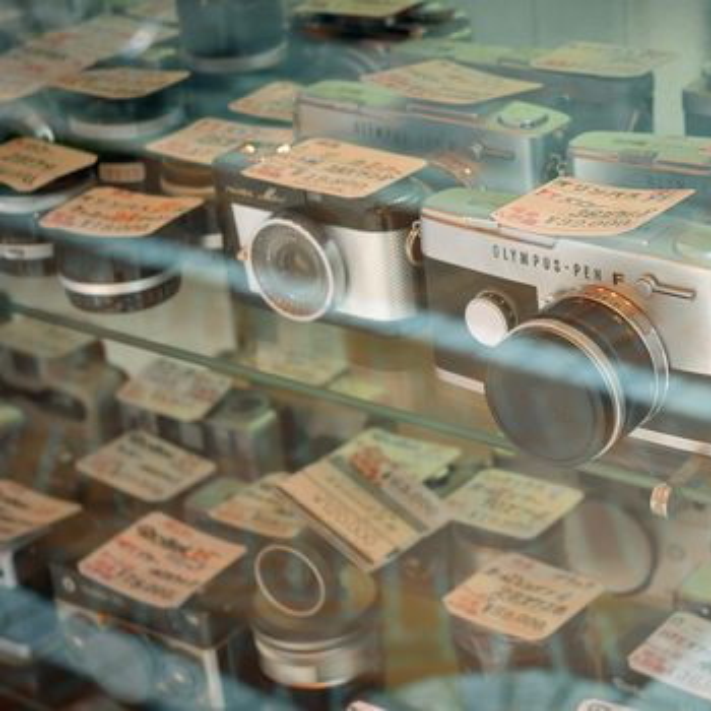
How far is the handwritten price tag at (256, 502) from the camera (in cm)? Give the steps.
Opposite edges: (207, 515), (303, 515)
Actual size ≈ 4.3 cm
Apparent size = 303 - 207 = 96 px
Focal length ≈ 2700 px
Distance from the camera = focal length * actual size / apparent size = 2700 * 4.3 / 96 = 120.9 cm
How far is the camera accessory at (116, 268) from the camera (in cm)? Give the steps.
Opposite edges: (39, 223), (207, 223)
Actual size ≈ 6.9 cm
Apparent size = 207 - 39 = 168 px
Distance from the camera = focal length * actual size / apparent size = 2700 * 6.9 / 168 = 110.9 cm
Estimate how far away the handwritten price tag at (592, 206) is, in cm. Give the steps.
Opposite edges: (500, 207), (675, 206)
Actual size ≈ 6.2 cm
Apparent size = sqrt((675 - 500)^2 + (207 - 206)^2) = 175 px
Distance from the camera = focal length * actual size / apparent size = 2700 * 6.2 / 175 = 95.7 cm
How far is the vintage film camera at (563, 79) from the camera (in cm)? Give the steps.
Opposite edges: (391, 62), (655, 67)
Actual size ≈ 10.2 cm
Apparent size = sqrt((655 - 391)^2 + (67 - 62)^2) = 264 px
Distance from the camera = focal length * actual size / apparent size = 2700 * 10.2 / 264 = 104.3 cm
